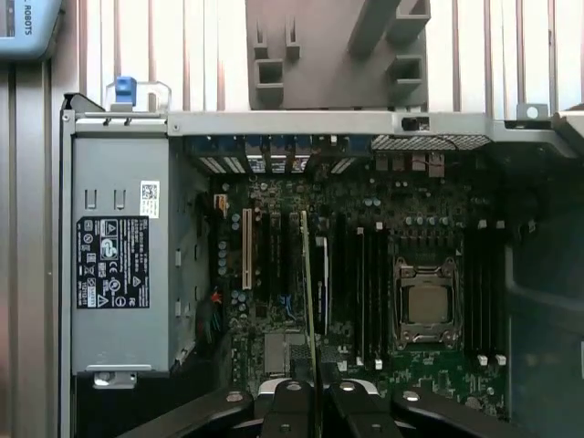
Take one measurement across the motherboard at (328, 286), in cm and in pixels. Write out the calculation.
Real size ≈ 32.0 cm
Edges: (214, 286), (503, 286)
Size in pixels = 503 - 214 = 289 px
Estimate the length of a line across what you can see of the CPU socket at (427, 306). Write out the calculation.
Real size ≈ 8.4 cm
Edges: (427, 266), (427, 342)
Size in pixels = 342 - 266 = 76 px
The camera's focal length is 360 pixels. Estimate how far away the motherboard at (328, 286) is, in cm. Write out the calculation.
Distance from the camera = focal length * real size / size in pixels = 360 * 32.0 / 289 = 39.9 cm
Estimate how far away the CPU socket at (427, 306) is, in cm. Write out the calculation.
Distance from the camera = focal length * real size / size in pixels = 360 * 8.4 / 76 = 39.8 cm
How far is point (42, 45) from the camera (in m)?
0.379
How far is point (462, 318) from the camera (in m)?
0.401
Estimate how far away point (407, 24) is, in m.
0.390
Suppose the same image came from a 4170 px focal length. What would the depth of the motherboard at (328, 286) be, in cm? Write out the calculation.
Distance from the camera = focal length * real size / size in pixels = 4170 * 32.0 / 289 = 461.7 cm
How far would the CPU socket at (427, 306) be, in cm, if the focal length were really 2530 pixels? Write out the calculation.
Distance from the camera = focal length * real size / size in pixels = 2530 * 8.4 / 76 = 279.6 cm
